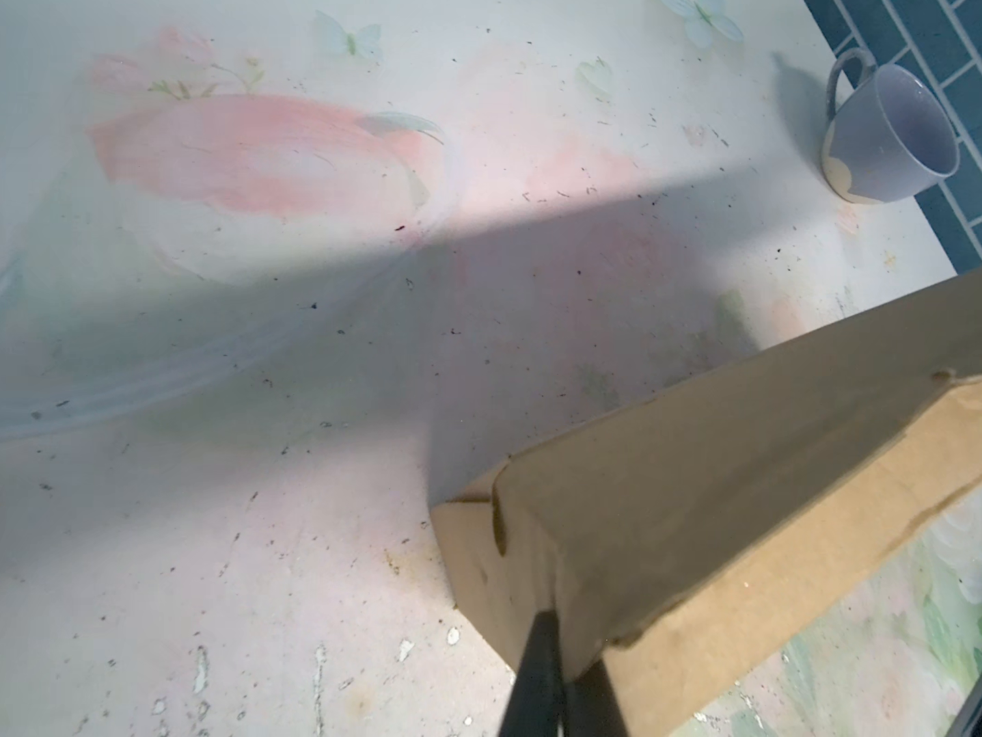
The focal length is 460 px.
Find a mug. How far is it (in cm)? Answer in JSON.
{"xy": [891, 143], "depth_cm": 41.5}
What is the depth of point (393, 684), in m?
0.219
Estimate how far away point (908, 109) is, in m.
0.468
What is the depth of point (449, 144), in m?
0.318
